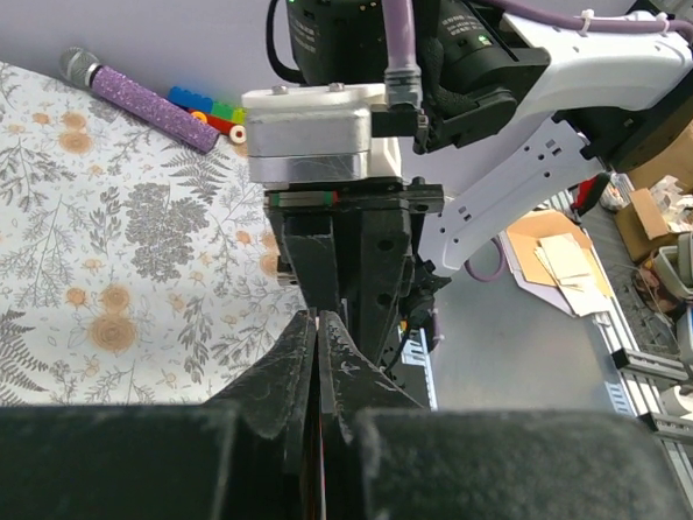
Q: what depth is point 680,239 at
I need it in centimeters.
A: It's 258.3 centimeters away.
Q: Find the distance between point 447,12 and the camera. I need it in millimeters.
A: Maybe 293 millimeters.
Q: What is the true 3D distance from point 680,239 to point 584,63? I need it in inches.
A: Close to 107.2 inches.
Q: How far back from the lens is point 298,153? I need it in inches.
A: Roughly 6.7 inches.
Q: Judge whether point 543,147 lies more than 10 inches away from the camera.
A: Yes.
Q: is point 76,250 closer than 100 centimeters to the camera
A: Yes.
